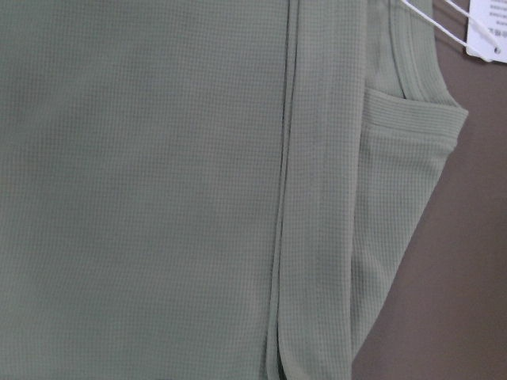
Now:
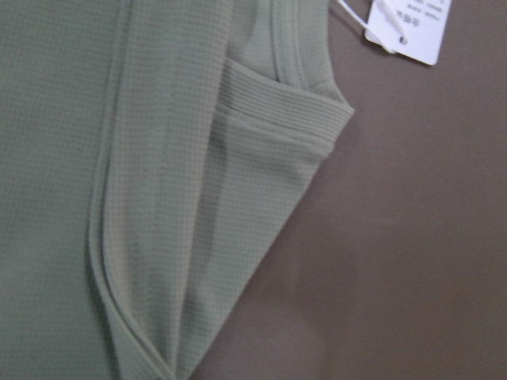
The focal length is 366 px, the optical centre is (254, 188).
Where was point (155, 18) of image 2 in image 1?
[313, 68]
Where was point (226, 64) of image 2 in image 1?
[365, 92]
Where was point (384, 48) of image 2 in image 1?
[483, 59]
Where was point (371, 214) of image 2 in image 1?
[492, 192]
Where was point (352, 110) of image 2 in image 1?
[467, 111]
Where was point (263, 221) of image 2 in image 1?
[409, 206]
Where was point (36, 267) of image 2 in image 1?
[253, 257]
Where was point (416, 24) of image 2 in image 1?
[505, 35]
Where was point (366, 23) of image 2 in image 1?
[465, 42]
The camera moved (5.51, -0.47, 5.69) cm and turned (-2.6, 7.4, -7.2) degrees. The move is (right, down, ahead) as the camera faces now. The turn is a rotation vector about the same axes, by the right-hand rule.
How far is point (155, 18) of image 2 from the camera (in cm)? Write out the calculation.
Match in image 1: (313, 68)
Lens distortion: small
Without the rotation = (313, 68) rotated by (2.6, -7.4, 7.2) degrees = (281, 57)
Disparity in x = 281 − 155 = 126 px
Pixels from centre = 281 − 254 = 27 px
Depth = (focal length × move right − pixels from centre × move ahead) / disparity = (366 × 5.51 − 27 × 5.69) / 126 = (2016.66 − 153.63) / 126 = 1863.03 / 126 = 14.8 cm
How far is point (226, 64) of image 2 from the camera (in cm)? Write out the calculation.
Match in image 1: (365, 92)
Lens distortion: small
Without the rotation = (365, 92) rotated by (2.6, -7.4, 7.2) degrees = (328, 89)
Disparity in x = 328 − 226 = 102 px
Pixels from centre = 328 − 254 = 74 px
Depth = (focal length × move right − pixels from centre × move ahead) / disparity = (366 × 5.51 − 74 × 5.69) / 102 = (2016.66 − 421.06) / 102 = 1595.6 / 102 = 15.6 cm
